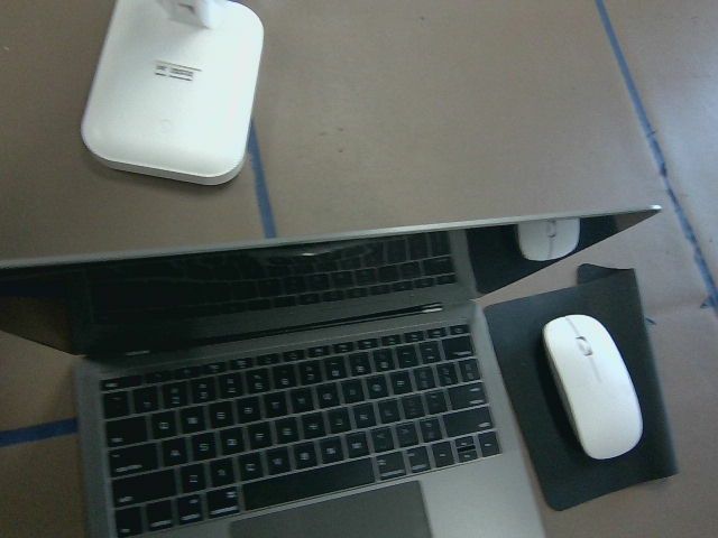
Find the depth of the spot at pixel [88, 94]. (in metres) 0.421 metres.
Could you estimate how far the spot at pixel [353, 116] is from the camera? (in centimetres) 46.7 centimetres.
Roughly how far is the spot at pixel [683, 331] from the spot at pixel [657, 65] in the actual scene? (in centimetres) 29.6 centimetres.
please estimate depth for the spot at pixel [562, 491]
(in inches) 15.8 inches.
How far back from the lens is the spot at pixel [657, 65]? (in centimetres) 56.5 centimetres.
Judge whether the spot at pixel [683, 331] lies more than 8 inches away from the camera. Yes.
